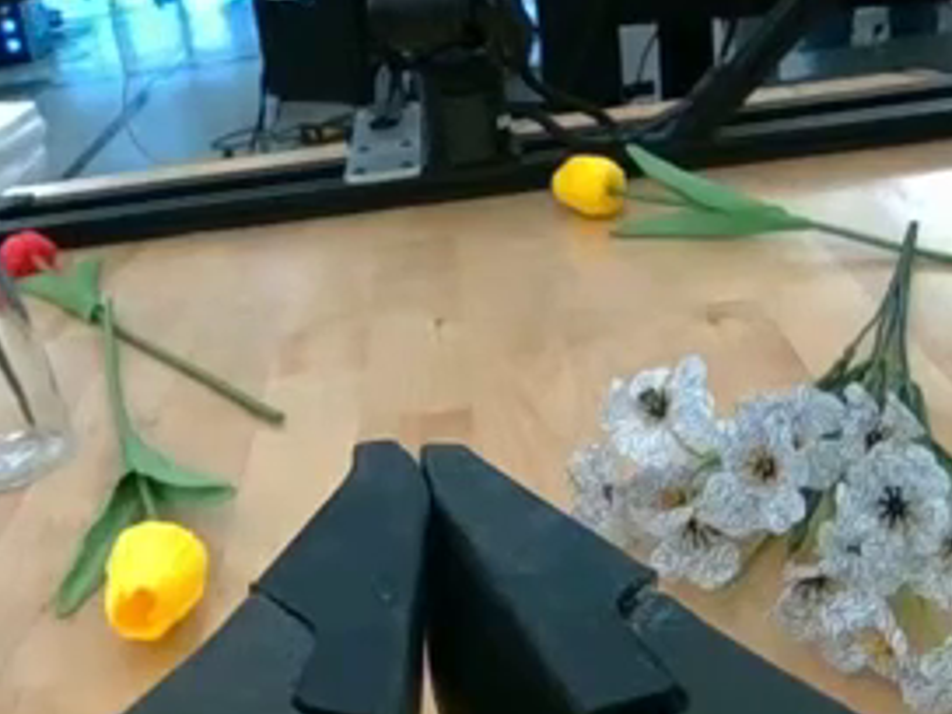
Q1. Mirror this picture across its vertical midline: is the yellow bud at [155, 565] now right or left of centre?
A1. right

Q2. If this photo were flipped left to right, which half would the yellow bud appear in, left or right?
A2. right

